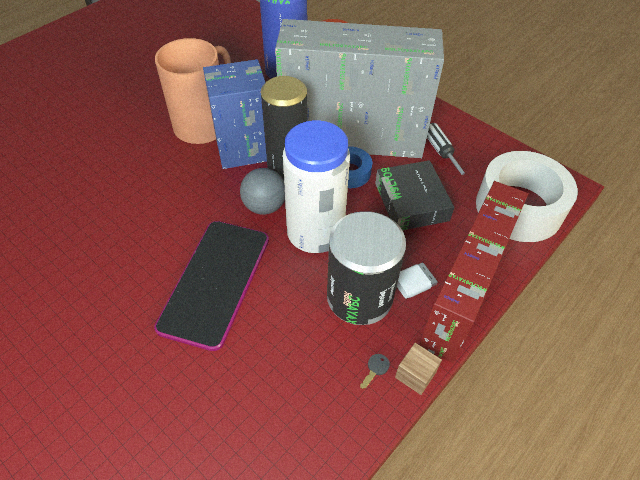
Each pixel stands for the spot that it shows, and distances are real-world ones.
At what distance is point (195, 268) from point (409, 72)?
33.7 centimetres

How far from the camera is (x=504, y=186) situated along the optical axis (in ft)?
1.937

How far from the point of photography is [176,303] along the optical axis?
592 millimetres

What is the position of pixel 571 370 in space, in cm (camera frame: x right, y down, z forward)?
(72.3, 37.5, 156.1)

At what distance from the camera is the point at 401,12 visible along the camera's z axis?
2681 millimetres

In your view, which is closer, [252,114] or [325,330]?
[325,330]

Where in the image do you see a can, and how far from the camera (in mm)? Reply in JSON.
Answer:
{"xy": [281, 115], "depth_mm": 617}

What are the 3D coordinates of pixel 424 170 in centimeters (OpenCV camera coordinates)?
(13.3, -8.8, 69.0)

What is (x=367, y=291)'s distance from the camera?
52.8 centimetres

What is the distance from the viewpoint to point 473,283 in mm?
515

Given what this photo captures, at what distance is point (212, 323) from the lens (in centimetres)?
57.8

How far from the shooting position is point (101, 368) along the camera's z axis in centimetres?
55.4

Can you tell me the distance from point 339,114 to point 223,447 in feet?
1.368

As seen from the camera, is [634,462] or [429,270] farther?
[634,462]

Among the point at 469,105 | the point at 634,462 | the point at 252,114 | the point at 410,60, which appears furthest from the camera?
the point at 469,105

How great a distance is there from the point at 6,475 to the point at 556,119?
88.30 inches

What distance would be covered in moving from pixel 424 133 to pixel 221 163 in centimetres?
27.0

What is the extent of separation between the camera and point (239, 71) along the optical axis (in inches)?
26.00
